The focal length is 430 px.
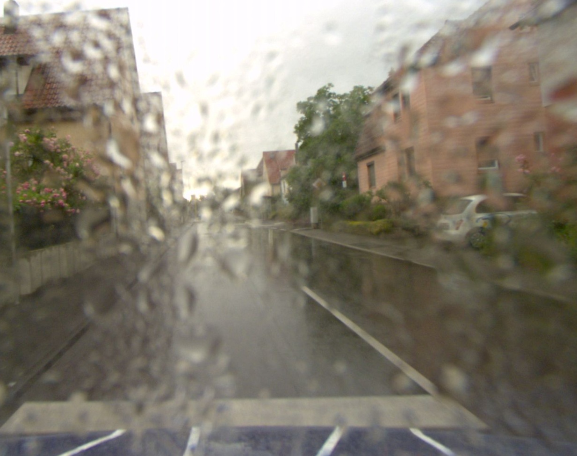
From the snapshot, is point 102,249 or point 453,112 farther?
point 453,112

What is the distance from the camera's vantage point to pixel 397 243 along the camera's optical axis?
17.1 m

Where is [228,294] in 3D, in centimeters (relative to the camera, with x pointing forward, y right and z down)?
(848, -130, 133)

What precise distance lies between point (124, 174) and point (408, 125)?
41.0 ft

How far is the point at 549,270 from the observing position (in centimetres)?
1004

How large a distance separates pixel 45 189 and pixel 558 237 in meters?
12.0

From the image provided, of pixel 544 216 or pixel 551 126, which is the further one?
pixel 551 126

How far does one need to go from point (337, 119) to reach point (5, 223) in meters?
31.5

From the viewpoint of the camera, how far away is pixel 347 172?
34283 mm

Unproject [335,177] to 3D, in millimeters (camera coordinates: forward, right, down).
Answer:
(34610, 3048, -3934)

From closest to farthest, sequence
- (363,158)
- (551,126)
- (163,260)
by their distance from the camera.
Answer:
(551,126) < (163,260) < (363,158)

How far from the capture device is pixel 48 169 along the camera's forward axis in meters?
9.23

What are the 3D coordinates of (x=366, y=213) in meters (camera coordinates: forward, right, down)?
(25.95, 4.02, -0.90)

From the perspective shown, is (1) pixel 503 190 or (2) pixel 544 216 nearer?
(2) pixel 544 216

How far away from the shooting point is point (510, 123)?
18968 mm

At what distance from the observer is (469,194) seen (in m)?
18.7

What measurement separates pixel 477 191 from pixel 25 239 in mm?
16877

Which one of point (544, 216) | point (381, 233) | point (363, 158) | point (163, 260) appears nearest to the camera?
point (544, 216)

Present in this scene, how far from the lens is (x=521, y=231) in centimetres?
1125

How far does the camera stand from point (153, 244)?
754 inches

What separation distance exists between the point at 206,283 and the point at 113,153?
23.7ft

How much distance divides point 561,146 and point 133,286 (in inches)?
430

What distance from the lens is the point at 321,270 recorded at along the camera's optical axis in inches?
1058
